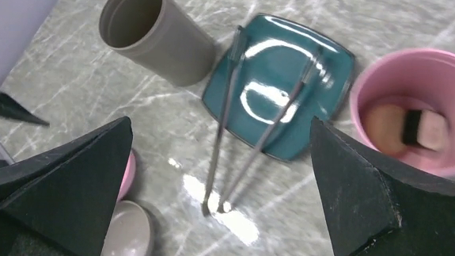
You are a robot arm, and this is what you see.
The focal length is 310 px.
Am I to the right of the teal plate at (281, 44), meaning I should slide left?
No.
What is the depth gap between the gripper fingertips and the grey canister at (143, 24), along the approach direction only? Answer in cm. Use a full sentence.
The gripper's remaining advance to be level with the grey canister at (143, 24) is 29.8 cm.
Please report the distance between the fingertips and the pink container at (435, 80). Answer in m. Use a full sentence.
The straight-line distance between the gripper tips and the pink container at (435, 80) is 0.257 m.
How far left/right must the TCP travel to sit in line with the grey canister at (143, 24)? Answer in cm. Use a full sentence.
The lateral move that lines the hand up with the grey canister at (143, 24) is 13.1 cm to the left.
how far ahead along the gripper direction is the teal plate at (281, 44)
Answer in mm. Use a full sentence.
Counting only the direction the gripper points, the teal plate at (281, 44) is ahead of the jaw tips by 263 mm.
